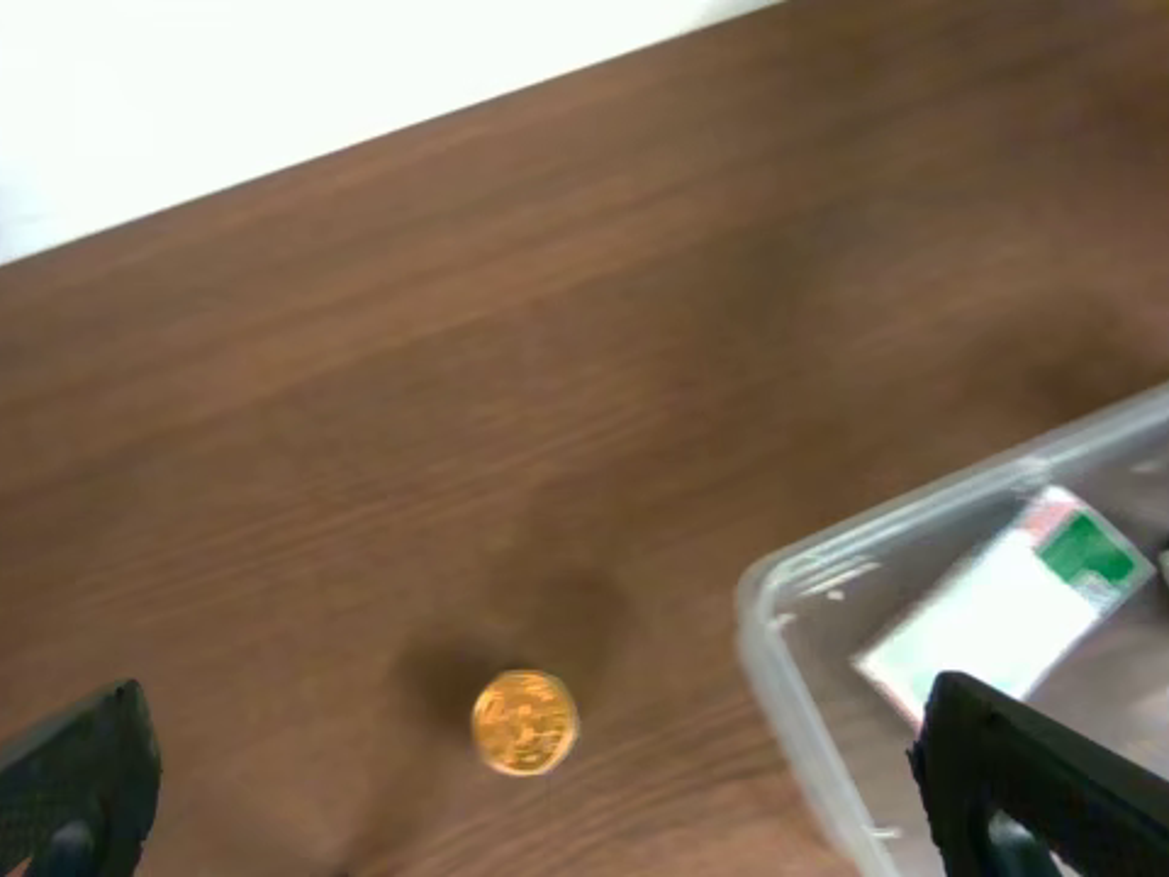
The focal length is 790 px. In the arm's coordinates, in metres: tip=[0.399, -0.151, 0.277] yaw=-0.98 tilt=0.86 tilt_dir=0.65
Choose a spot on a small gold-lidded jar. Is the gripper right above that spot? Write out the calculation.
Small gold-lidded jar: at (524, 710)
Where the gripper would land: (584, 760)
Gap right in the picture ≈ -0.022 m
Gap up in the picture ≈ 0.019 m
Picture right, in the arm's axes = (cos(yaw), sin(yaw)) = (cos(-0.98), sin(-0.98)) = (0.557, -0.830)
Picture up, in the arm's axes = (-sin(yaw), cos(yaw)) = (0.830, 0.557)
Move = gap right × picture right + gap up × picture up = -0.022 × (0.557, -0.830) + 0.019 × (0.830, 0.557) = (0.004, 0.029) m
New position = tip + move = (0.399, -0.151) + (0.004, 0.029) = (0.403, -0.122) m
Length of the move = √(0.004² + 0.029²) = 0.029 m
Lined up (within 0.02 m)? 0.029 ≥ 0.02, so no
